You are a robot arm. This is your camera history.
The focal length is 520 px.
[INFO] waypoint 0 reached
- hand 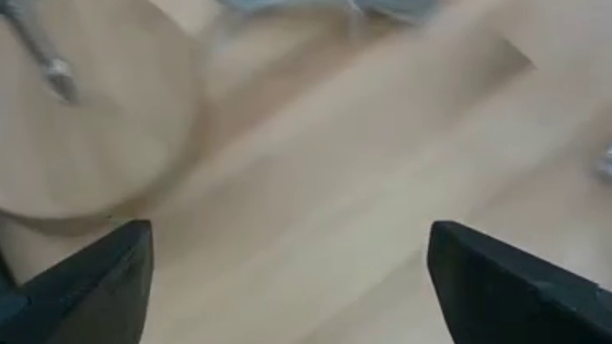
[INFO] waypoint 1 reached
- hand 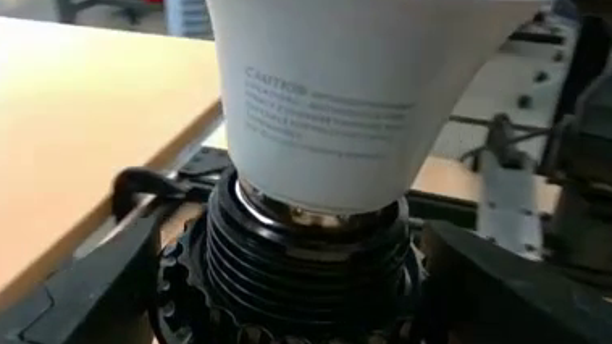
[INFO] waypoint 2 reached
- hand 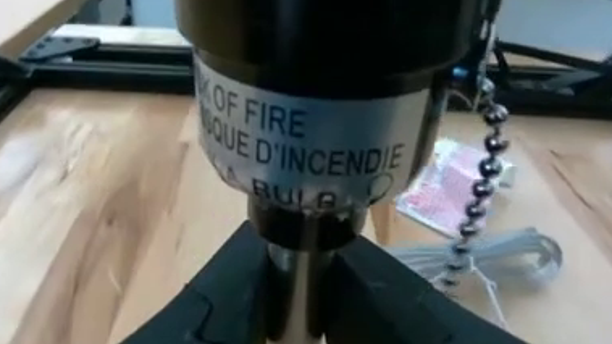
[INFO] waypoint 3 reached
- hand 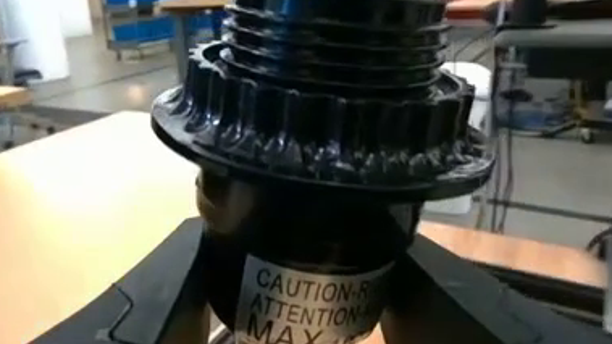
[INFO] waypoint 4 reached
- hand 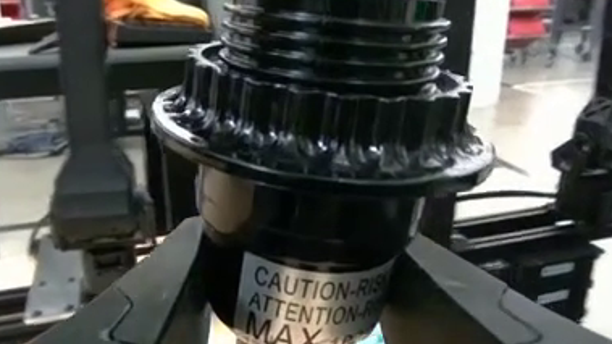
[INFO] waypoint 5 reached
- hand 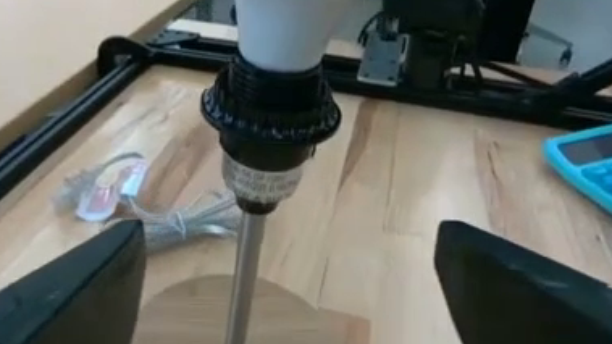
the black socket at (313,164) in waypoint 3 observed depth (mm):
73
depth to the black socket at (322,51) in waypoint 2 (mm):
65
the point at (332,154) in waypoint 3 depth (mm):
74
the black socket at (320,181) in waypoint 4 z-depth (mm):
71
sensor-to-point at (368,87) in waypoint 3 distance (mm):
75
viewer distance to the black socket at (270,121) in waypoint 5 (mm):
160
